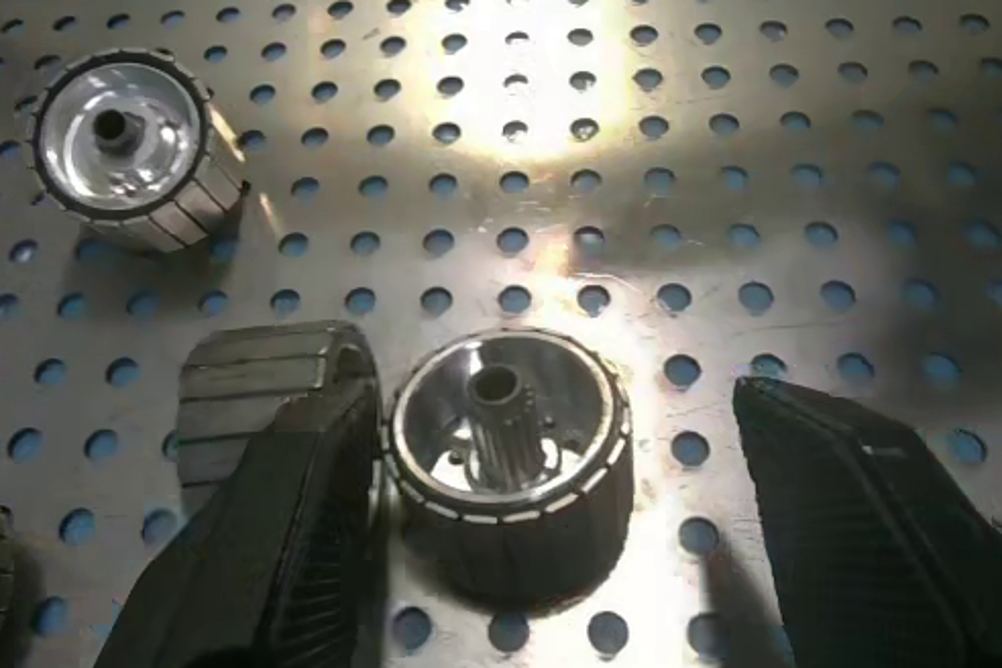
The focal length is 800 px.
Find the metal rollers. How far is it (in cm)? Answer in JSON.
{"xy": [504, 453], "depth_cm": 10.3}
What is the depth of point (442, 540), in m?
0.109
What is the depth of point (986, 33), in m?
0.174
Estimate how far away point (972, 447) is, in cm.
12.6
